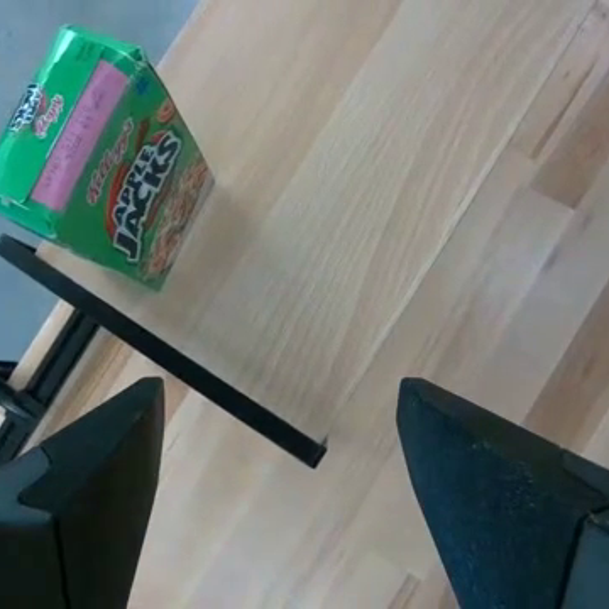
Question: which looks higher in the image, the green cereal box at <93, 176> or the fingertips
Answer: The green cereal box at <93, 176> is higher in the image.

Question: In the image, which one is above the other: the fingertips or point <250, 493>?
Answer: The fingertips appear above point <250, 493> in the image.

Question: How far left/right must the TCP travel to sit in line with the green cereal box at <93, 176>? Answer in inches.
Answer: 2.5 in left, approximately.

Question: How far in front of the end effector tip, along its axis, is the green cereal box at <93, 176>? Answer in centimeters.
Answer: 10.9 cm forward.

